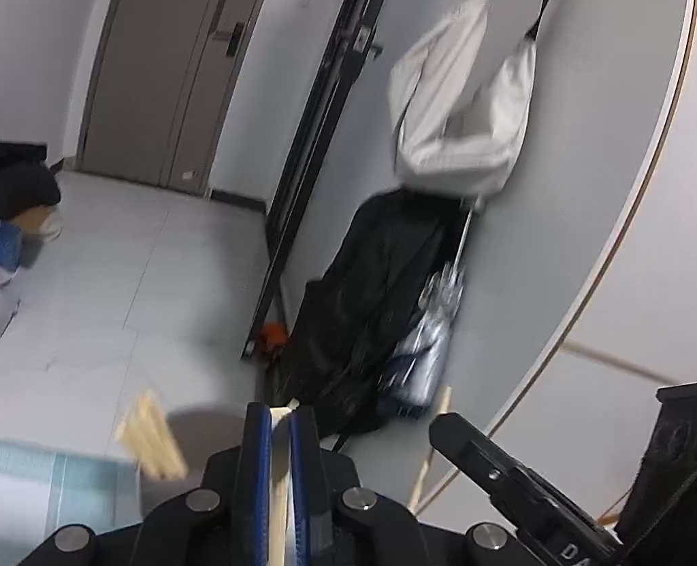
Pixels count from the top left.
Along the viewing direction, how far away is point (506, 20) (m)? A rough figure will do. Leave out the unit.
=> 0.5
which one closer to camera, point (278, 129) or point (142, 316)?
=> point (142, 316)
Based on this photo, what's the distance between point (261, 152) and point (142, 316) (m)? A rough figure will do. Leave out the unit.
=> 1.5
is point (86, 15) further away than 4 m from cam
=> No.
Estimate the true distance between point (86, 15) and point (506, 20). Answer in m. A rough figure will do. Leave out the unit.
=> 2.2
